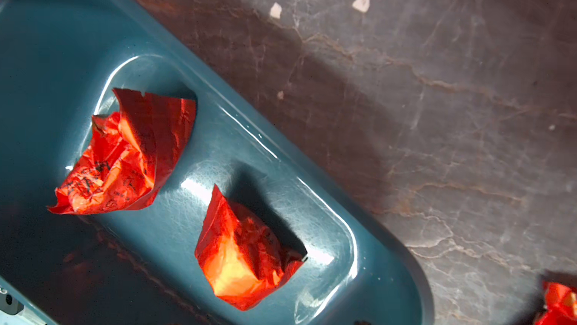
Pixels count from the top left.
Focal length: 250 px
From the viewpoint of this photo, the red foil pouch seen at (120, 173) is 149 mm away.
Physically, the red foil pouch seen at (120, 173) is about 77 mm in length.
